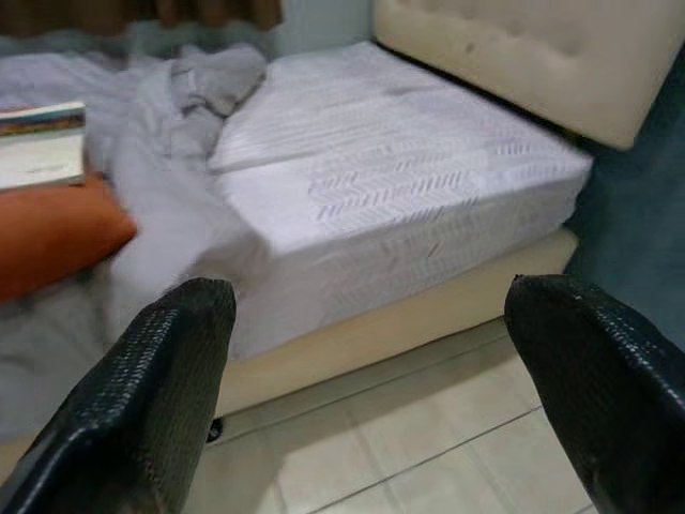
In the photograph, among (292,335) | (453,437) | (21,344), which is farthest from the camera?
(453,437)

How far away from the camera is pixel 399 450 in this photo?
88.7 cm

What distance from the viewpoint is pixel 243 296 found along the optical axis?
64.7 centimetres

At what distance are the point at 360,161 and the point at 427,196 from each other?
16.4 centimetres

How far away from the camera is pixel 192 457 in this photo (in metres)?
0.075

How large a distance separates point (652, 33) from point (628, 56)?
4.6cm

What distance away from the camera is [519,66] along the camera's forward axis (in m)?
0.978

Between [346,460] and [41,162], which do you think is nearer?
[41,162]

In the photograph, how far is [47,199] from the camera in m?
0.494

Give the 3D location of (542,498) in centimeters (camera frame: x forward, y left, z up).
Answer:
(82.4, -37.7, -46.5)

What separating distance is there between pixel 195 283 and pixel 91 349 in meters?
0.558

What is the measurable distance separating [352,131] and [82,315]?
25.59 inches

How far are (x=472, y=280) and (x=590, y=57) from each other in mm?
491

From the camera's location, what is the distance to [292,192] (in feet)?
2.516

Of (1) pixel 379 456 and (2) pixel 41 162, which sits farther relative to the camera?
(1) pixel 379 456

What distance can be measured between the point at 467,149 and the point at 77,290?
73.7 centimetres

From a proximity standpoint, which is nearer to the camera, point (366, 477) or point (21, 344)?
point (21, 344)

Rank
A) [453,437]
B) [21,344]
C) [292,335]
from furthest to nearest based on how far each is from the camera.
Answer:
[453,437] > [292,335] > [21,344]

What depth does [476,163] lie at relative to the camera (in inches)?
33.76

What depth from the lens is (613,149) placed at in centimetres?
93.9

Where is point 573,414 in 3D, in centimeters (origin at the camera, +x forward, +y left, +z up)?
(7.7, -4.1, -2.8)

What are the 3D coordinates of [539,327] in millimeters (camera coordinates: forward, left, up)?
(88, -39, -14)

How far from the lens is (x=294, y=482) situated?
83.6 cm
